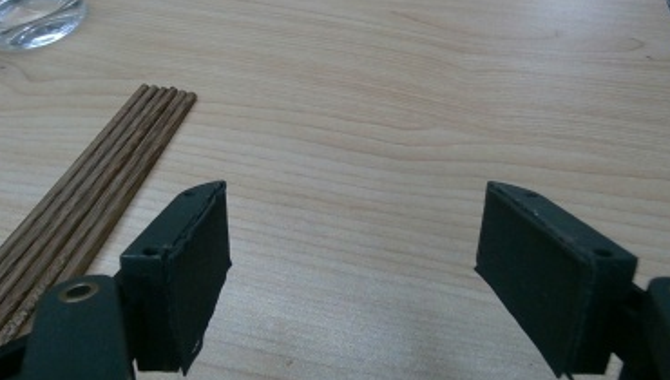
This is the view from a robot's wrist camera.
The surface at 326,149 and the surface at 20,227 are 5.3 inches apart.
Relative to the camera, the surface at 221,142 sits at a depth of 7.3 inches.
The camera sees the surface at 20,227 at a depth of 6.2 inches.
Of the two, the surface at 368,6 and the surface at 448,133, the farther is the surface at 368,6.
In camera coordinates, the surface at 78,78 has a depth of 8.4 inches.
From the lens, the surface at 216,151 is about 7.2 inches away.
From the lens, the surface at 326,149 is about 7.1 inches away.
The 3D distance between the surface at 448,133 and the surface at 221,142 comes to 4.2 inches.
